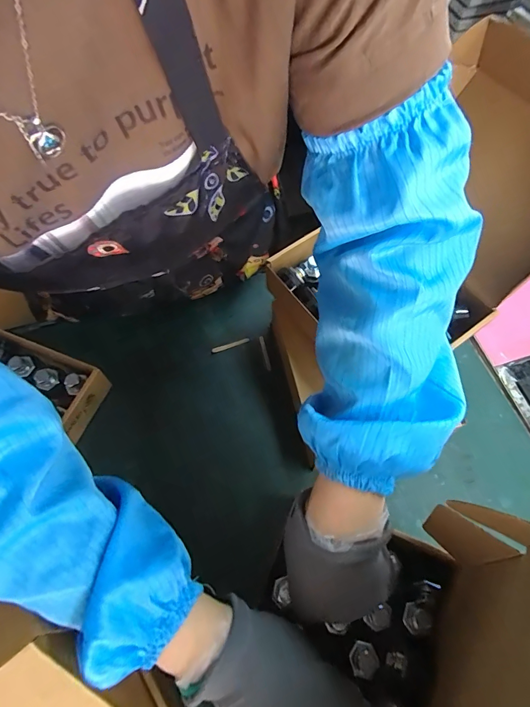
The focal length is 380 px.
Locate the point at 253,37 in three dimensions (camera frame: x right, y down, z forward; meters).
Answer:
(-0.006, -0.148, 0.176)

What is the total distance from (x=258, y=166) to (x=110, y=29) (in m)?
0.115

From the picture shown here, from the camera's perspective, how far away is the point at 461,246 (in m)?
0.237

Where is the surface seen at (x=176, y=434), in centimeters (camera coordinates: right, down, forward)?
(-10.8, 9.9, 46.1)

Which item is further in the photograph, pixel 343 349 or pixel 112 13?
pixel 343 349

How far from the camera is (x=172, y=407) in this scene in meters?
0.479

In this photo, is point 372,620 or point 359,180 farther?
point 372,620

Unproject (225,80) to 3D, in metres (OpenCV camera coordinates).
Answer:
(-0.021, -0.146, 0.202)

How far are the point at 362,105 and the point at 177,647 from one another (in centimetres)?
34.7

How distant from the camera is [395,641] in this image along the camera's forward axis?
356 millimetres

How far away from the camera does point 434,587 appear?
36.2 cm

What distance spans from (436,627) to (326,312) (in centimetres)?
31.8

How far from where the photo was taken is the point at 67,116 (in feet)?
0.542

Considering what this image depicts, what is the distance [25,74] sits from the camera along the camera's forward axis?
0.143 metres

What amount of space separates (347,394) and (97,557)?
190 mm

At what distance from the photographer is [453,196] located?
19.8cm

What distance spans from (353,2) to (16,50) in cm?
13.5

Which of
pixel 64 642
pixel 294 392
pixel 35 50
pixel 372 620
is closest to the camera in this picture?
pixel 35 50

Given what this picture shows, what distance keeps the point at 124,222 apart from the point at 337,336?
15.0 cm

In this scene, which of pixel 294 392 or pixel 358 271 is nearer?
pixel 358 271

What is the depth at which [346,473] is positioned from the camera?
0.245m

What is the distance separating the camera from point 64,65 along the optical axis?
0.150 m

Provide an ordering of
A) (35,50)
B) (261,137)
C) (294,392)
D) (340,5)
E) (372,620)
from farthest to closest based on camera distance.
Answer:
(294,392), (372,620), (261,137), (340,5), (35,50)
